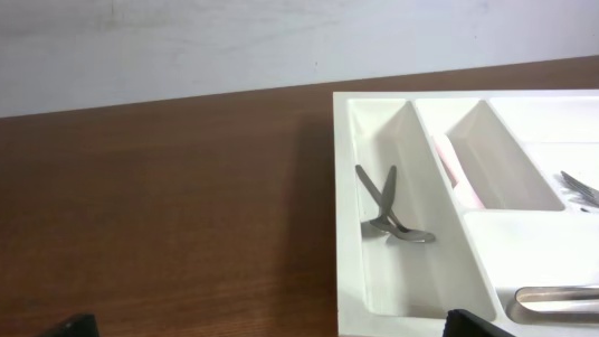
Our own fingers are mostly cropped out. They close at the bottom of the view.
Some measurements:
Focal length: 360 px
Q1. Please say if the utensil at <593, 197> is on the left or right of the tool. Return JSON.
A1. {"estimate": "right"}

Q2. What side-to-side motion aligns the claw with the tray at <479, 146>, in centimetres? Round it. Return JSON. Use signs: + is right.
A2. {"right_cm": 23}

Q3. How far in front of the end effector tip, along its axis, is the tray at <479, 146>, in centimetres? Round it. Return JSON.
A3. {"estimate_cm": 32}

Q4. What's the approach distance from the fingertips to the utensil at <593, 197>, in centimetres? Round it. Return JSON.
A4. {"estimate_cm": 24}

